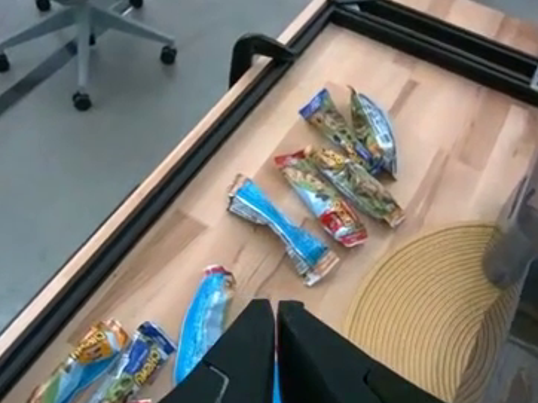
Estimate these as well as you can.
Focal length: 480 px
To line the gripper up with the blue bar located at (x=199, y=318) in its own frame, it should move 38 millimeters left and 156 millimeters down.
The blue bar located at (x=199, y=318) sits 318 millimeters from the gripper's fingertips.
